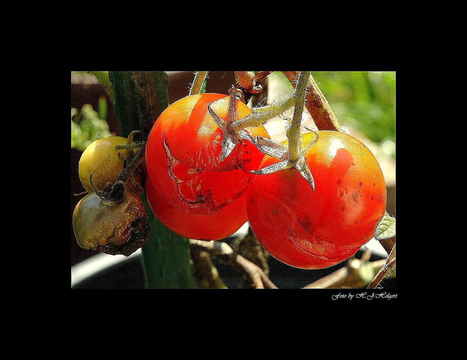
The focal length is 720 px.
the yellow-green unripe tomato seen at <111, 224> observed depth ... 36.0 cm
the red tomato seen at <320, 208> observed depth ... 31.2 cm
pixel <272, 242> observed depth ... 32.6 cm
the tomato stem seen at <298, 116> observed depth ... 30.5 cm
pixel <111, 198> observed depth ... 36.2 cm
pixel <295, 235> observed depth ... 31.9 cm
